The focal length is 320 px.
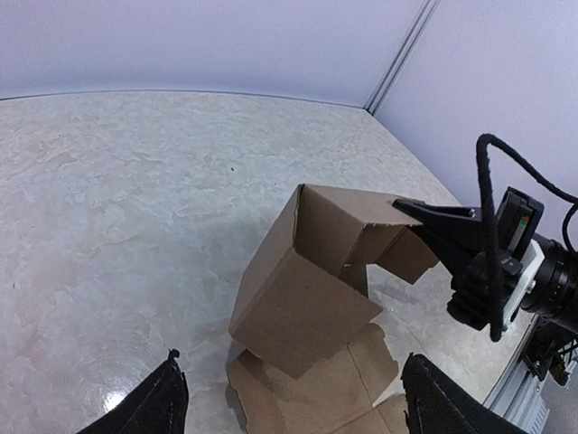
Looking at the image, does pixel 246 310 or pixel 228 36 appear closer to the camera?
pixel 246 310

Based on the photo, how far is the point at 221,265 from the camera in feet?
1.092

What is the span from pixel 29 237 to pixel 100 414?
0.634 feet

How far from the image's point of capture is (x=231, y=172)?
448 millimetres

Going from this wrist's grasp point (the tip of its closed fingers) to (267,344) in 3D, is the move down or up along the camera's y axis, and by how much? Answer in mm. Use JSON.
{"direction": "down", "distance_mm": 33}

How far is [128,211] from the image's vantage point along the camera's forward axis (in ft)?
1.088

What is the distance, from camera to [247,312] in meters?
0.193

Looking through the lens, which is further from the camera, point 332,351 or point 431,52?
point 431,52

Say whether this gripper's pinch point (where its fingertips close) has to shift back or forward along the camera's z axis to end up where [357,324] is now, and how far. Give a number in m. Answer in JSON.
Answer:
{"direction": "forward", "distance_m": 0.086}

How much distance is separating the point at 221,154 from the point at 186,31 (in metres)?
0.269

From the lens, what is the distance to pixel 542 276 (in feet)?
0.586

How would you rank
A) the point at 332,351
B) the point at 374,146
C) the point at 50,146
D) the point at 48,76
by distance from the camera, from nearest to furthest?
the point at 332,351
the point at 50,146
the point at 48,76
the point at 374,146

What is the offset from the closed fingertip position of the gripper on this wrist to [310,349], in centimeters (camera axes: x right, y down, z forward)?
(1.2, 3.5, 10.2)

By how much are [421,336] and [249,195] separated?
0.293m

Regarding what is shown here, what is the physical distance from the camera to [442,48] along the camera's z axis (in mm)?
722

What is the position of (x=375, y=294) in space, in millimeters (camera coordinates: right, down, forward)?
(108, 97, 387)

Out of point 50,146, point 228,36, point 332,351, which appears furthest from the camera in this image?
point 228,36

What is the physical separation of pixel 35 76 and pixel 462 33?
0.972m

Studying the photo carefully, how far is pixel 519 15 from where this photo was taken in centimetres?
52.0

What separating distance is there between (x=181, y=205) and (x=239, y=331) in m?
0.213

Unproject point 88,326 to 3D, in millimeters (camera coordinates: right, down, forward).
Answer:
(-174, 95, 228)

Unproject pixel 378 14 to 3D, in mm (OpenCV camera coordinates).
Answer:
(226, -513, 676)

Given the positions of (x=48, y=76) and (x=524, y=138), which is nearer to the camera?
(x=48, y=76)

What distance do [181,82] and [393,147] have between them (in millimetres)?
519

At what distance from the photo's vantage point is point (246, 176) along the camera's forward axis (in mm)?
454

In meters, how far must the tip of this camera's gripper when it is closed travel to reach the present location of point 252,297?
0.102

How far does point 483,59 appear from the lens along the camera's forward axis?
2.077 ft
